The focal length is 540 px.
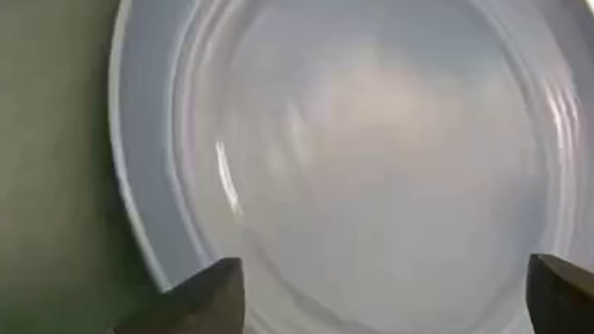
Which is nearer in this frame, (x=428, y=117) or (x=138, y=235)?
(x=138, y=235)

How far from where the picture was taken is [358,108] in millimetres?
246

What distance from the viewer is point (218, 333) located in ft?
0.287

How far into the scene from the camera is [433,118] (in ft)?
0.879

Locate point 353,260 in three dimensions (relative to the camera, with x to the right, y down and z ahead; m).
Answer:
(0.025, 0.041, 0.232)

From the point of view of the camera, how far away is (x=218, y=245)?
0.201 meters

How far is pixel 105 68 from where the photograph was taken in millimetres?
190

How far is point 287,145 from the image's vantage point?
22.3 cm

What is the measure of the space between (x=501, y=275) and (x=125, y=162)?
19.4 centimetres

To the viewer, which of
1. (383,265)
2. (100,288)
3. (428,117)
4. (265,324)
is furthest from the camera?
(428,117)

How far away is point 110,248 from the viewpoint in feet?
0.596

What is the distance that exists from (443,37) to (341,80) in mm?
73

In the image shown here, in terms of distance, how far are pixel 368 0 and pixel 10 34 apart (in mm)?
153

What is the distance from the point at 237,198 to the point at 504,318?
0.511 feet

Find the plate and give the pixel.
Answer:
(373,157)

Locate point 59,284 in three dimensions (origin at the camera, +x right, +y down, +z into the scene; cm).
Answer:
(-7.4, 3.7, 17.2)

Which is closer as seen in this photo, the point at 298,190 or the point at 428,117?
the point at 298,190

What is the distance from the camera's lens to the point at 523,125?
293mm
